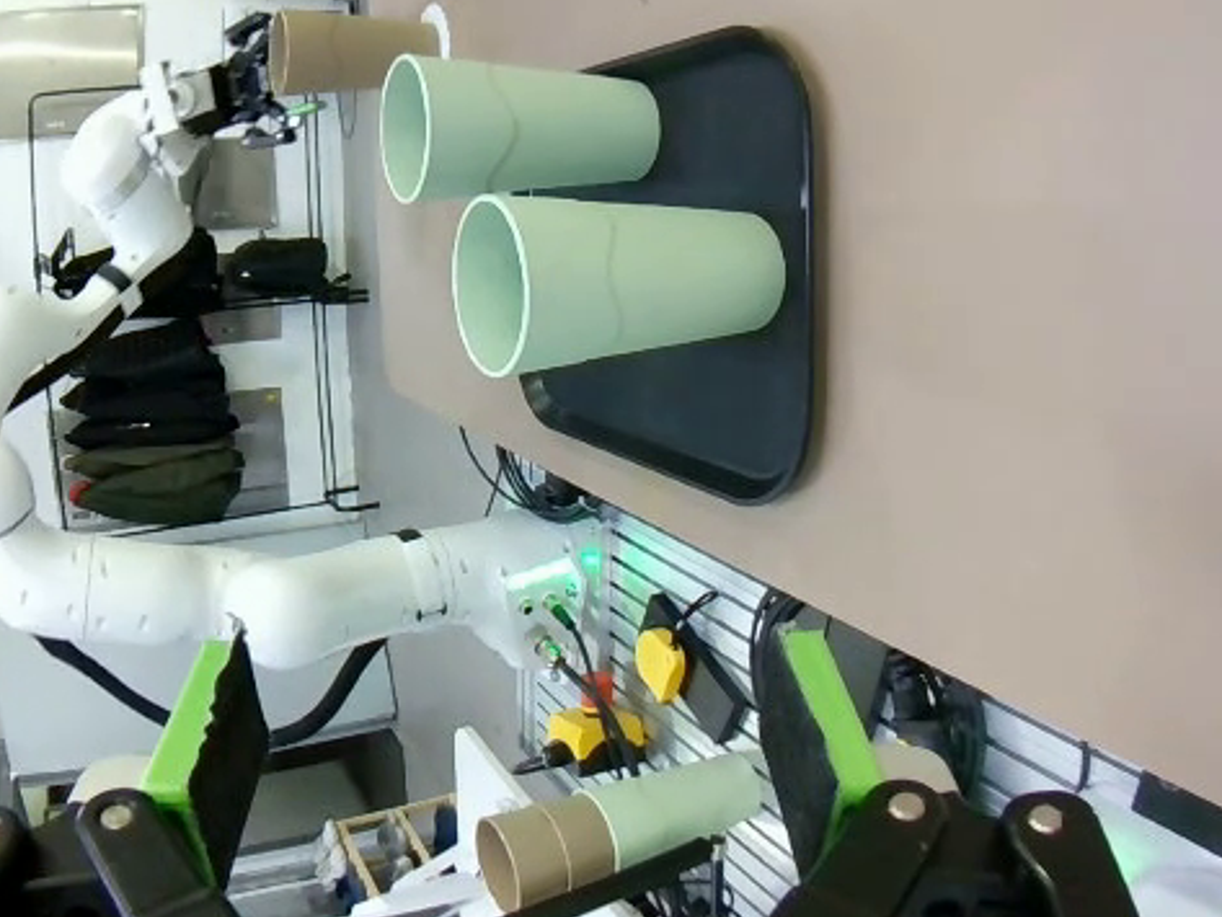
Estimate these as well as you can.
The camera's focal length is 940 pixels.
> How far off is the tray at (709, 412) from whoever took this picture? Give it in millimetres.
around 555 mm
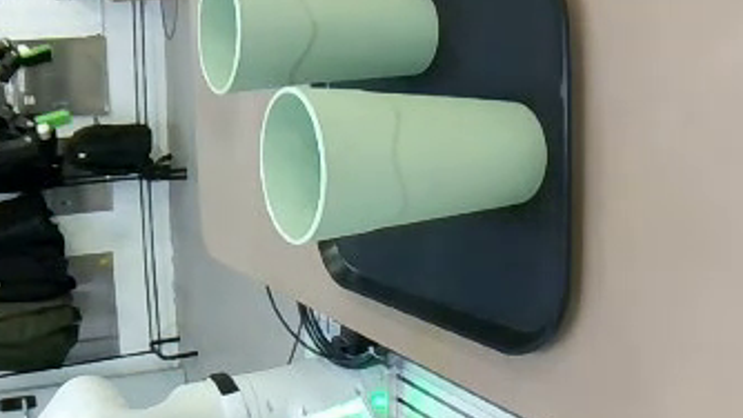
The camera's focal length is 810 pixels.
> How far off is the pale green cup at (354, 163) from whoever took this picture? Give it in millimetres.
around 410 mm
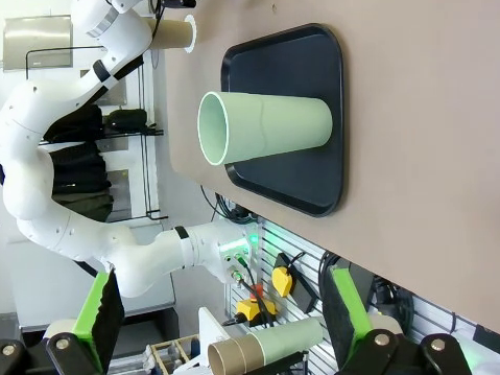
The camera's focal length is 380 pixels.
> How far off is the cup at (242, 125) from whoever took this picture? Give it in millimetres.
around 409 mm
